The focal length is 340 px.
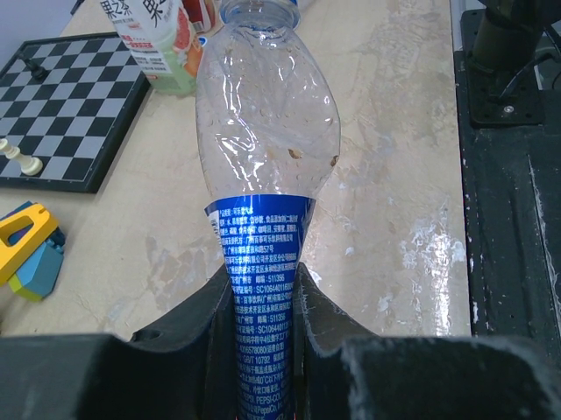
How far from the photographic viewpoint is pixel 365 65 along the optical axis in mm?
460

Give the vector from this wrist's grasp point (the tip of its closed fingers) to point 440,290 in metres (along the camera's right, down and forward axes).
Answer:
(0.147, 0.045, 0.157)

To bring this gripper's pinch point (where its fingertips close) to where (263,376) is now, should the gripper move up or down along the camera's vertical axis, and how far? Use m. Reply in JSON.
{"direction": "down", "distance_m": 0.024}

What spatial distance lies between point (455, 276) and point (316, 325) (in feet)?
0.896

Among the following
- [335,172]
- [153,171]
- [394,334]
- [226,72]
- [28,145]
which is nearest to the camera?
[226,72]

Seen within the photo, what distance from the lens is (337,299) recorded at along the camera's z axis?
31.9cm

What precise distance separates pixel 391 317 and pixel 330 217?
0.378ft

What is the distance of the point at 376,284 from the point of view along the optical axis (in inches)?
12.56

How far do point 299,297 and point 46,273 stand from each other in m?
0.384

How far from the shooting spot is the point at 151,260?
37.7 centimetres

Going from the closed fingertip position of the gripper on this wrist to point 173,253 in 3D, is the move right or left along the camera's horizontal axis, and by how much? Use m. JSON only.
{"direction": "left", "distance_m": 0.115}

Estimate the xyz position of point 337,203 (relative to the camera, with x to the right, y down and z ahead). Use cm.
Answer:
(5.6, -1.0, 36.8)

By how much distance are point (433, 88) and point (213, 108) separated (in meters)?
0.389

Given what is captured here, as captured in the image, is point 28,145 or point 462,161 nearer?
point 462,161

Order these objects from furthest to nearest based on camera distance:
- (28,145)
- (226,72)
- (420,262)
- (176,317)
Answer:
(28,145)
(420,262)
(226,72)
(176,317)

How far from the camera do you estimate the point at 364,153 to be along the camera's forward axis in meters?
0.392

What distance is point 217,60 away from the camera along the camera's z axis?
0.115 meters

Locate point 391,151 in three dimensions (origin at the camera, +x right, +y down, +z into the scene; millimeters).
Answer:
(119, -69, 386)

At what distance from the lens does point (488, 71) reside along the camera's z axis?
392mm

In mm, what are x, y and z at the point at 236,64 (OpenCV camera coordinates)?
(-17, -49, 113)

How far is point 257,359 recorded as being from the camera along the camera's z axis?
0.100 metres

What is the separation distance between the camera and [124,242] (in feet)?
1.296

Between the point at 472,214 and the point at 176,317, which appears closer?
the point at 176,317

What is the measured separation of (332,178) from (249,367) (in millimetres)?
302

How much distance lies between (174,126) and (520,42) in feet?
1.384

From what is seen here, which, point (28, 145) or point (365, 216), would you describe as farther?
point (28, 145)

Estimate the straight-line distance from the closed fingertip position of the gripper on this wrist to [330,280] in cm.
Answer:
19.2
